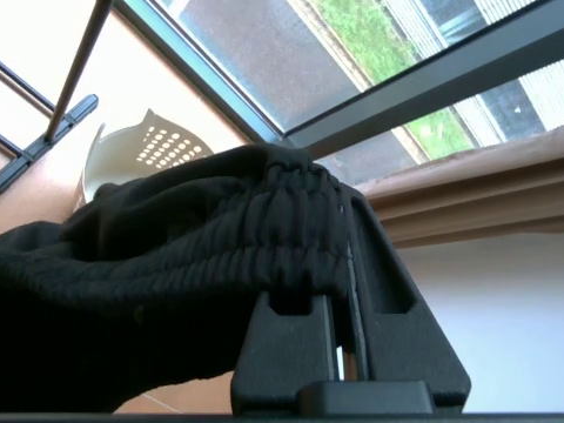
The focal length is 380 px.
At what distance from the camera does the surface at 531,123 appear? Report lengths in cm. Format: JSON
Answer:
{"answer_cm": 99.0}
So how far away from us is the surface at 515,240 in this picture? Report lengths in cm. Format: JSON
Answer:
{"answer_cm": 106.5}
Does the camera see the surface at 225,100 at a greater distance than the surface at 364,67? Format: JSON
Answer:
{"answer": true}
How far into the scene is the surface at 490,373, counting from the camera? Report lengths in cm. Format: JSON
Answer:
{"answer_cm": 89.6}
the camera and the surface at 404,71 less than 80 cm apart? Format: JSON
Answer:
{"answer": false}
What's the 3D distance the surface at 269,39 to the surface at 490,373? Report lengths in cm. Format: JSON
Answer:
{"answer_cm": 113.5}
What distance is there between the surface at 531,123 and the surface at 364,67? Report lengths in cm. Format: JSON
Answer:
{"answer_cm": 48.9}
